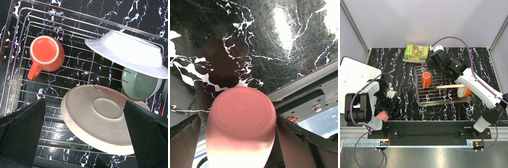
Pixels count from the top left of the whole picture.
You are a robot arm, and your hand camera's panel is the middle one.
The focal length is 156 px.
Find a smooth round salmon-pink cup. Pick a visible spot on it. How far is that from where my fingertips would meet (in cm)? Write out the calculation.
Where the fingertips would meet: pixel (239, 117), depth ≈ 14.9 cm
Smooth round salmon-pink cup: pixel (241, 139), depth ≈ 10.7 cm
Forward = object depth - fingertip depth = 10.7 - 14.9 = -4.2 cm
Right of the fingertips ≈ 0.2 cm
Down from the fingertips ≈ 1.0 cm
Distance = √(forward² + right² + down²) = √((-4.2)² + 0.2² + 1.0²) = 4.3 cm
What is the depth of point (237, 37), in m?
0.10
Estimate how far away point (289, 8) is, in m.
0.10
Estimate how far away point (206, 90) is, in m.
0.14
